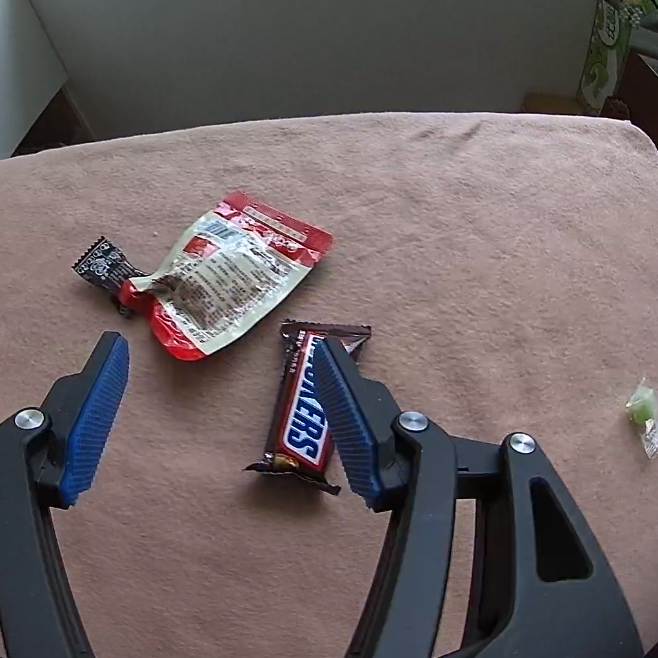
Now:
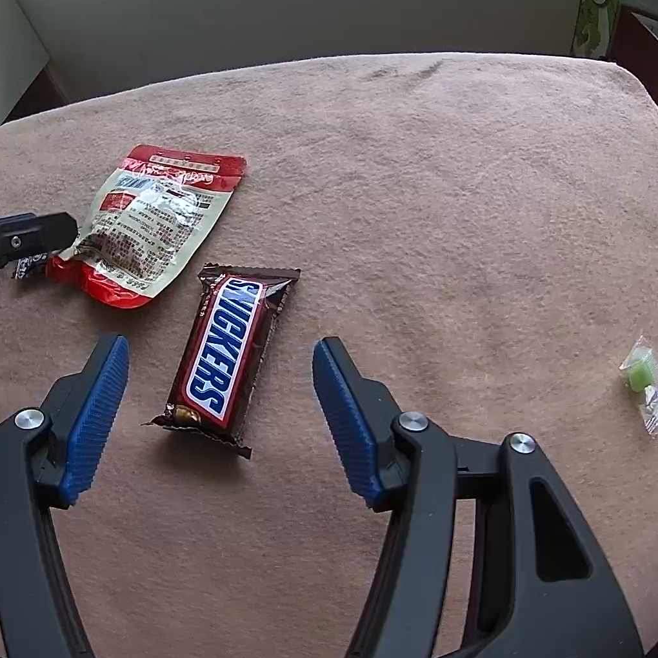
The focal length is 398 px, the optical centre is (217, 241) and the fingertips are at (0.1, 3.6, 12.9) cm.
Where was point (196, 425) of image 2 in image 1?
[293, 470]
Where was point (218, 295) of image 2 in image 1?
[306, 352]
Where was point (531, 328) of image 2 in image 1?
[557, 374]
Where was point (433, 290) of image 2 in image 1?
[480, 344]
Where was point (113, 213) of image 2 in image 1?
[194, 259]
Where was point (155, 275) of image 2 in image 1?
[218, 331]
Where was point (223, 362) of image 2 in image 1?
[315, 413]
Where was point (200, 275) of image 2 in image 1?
[281, 331]
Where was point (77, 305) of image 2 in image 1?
[151, 351]
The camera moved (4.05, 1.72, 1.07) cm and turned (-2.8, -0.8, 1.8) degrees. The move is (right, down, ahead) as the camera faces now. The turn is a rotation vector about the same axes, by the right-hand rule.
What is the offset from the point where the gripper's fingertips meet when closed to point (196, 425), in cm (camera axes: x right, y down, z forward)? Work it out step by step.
Match in image 1: (293, 470)
Lens distortion: too large to triangulate
Estimated depth ≈ 12.4 cm
Right of the camera ≈ -0.7 cm
Down from the camera ≈ 6.2 cm
Offset = (right, down, depth) - fingertips = (-0.7, 6.2, 12.4) - (0.1, 3.6, 12.9) = (-0.8, 2.6, -0.5) cm
Is that point where the fingertips would close? no
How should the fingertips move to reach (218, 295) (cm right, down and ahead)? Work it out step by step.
Match in image 1: (306, 352)
Lens distortion: small
Corrected for the turn = (306, 352) rotated by (2.8, 0.8, -1.8) degrees = (314, 329)
Disparity in x = 314 - 218 = 96 px
Pixels from centre = 314 - 217 = 97 px
Depth = (focal length * move right - pixels from centre * move ahead) / disparity = (398 * 4.05 - 97 * 1.07) / 96 = (1611.9 - 103.79) / 96 = 1508.11 / 96 = 15.7 cm
Right of the camera = (x - centre x) * depth / focal length = (218 - 217) * 15.7 / 398 = 0.0 cm
Down from the camera = (y - centre y) * depth / focal length = (295 - 241) * 15.7 / 398 = 2.1 cm
Offset = (right, down, depth) - fingertips = (0.0, 2.1, 15.7) - (0.1, 3.6, 12.9) = (-0.1, -1.5, 2.8) cm
Is that point where the fingertips would close? no
